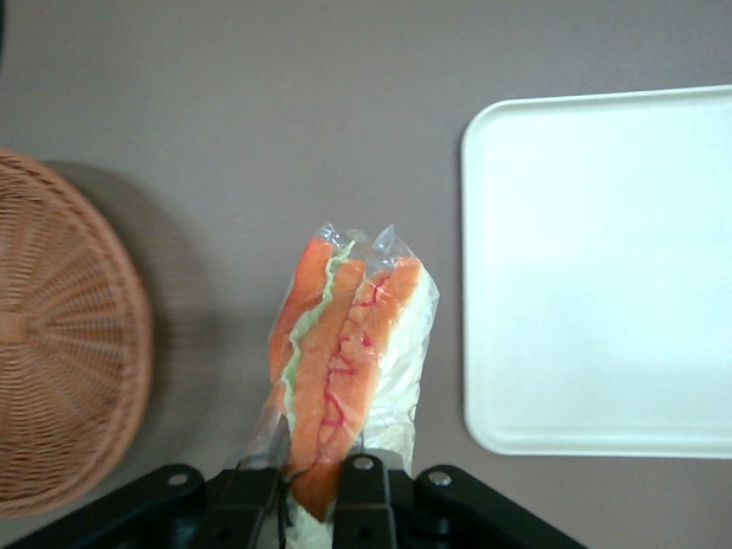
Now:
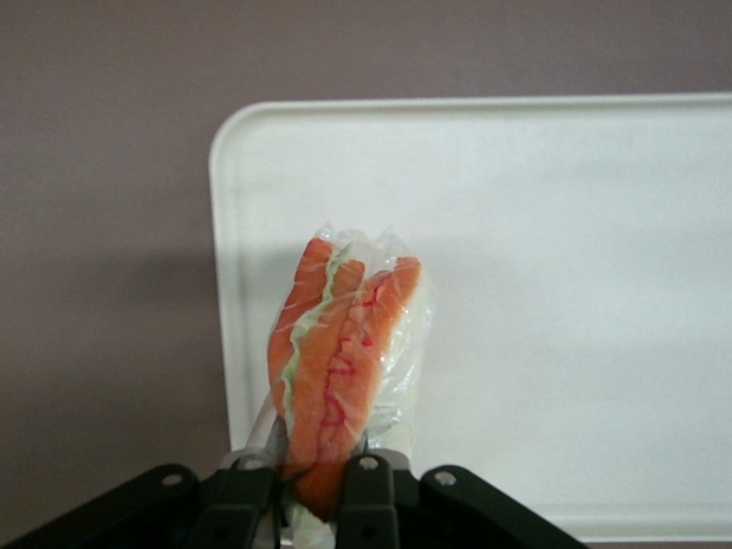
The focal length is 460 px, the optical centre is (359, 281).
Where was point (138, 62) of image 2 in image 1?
[405, 74]
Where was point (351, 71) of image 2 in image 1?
[567, 72]
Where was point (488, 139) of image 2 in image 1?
[679, 118]
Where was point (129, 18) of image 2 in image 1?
[401, 43]
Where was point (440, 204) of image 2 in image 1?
[638, 170]
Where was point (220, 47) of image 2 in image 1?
[467, 60]
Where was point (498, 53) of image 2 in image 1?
[687, 51]
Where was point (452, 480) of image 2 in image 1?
on the gripper
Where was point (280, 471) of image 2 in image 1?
on the gripper
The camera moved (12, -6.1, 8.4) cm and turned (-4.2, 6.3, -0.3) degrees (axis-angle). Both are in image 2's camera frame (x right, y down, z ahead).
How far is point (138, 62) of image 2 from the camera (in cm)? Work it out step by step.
In image 1: (405, 74)
Lens distortion: small
Corrected for the turn = (405, 74) rotated by (4.2, -6.3, 0.3) degrees = (356, 33)
Shift in x = 356 - 138 = 218 px
Pixels from centre = 356 - 359 = -3 px
Depth = (focal length · move right - pixels from centre · move ahead) / shift = (460 · 12 - (-3) · 8.4) / 218 = (5520 - (-25.2)) / 218 = 5545.2 / 218 = 25.4 cm
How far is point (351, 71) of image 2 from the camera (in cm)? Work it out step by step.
In image 1: (567, 72)
Lens distortion: small
Corrected for the turn = (567, 72) rotated by (4.2, -6.3, 0.3) degrees = (516, 41)
Shift in x = 516 - 351 = 165 px
Pixels from centre = 516 - 359 = 157 px
Depth = (focal length · move right - pixels from centre · move ahead) / shift = (460 · 12 - 157 · 8.4) / 165 = (5520 - 1318.8) / 165 = 4201.2 / 165 = 25.5 cm
